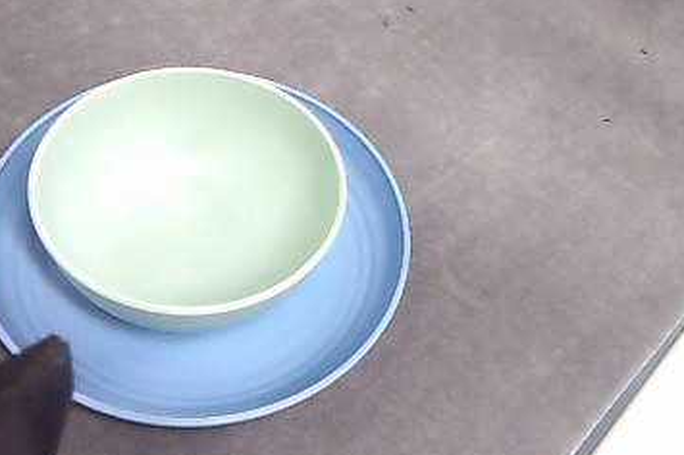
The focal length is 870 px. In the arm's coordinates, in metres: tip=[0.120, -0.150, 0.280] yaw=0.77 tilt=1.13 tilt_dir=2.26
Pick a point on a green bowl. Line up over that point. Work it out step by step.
Green bowl: at (185, 187)
Going straight down, the gripper lands: below the image
Error right in the image ≈ -0.069 m
Error up in the image ≈ 0.230 m
Image right, in the arm's axes = (cos(yaw), sin(yaw)) = (cos(0.77), sin(0.77)) = (0.718, 0.696)
Image up, in the arm's axes = (-sin(yaw), cos(yaw)) = (-0.696, 0.718)
Move = error right × image right + error up × image up = -0.069 × (0.718, 0.696) + 0.230 × (-0.696, 0.718) = (-0.210, 0.117) m
New position = tip + move = (0.120, -0.150) + (-0.210, 0.117) = (-0.090, -0.033) m
Distance to move = √((-0.210)² + 0.117²) = 0.240 m
Already lined up (within 0.02 m)? 0.240 ≥ 0.02, so no
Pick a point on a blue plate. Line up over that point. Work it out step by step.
Blue plate: at (241, 371)
Going straight down, the gripper lands: below the image
Error right in the image ≈ -0.030 m
Error up in the image ≈ 0.137 m
Image right, in the arm's axes = (cos(yaw), sin(yaw)) = (cos(0.77), sin(0.77)) = (0.718, 0.696)
Image up, in the arm's axes = (-sin(yaw), cos(yaw)) = (-0.696, 0.718)
Move = error right × image right + error up × image up = -0.030 × (0.718, 0.696) + 0.137 × (-0.696, 0.718) = (-0.117, 0.077) m
New position = tip + move = (0.120, -0.150) + (-0.117, 0.077) = (0.003, -0.073) m
Distance to move = √((-0.117)² + 0.077²) = 0.140 m
Already lined up (within 0.02 m)? 0.140 ≥ 0.02, so no
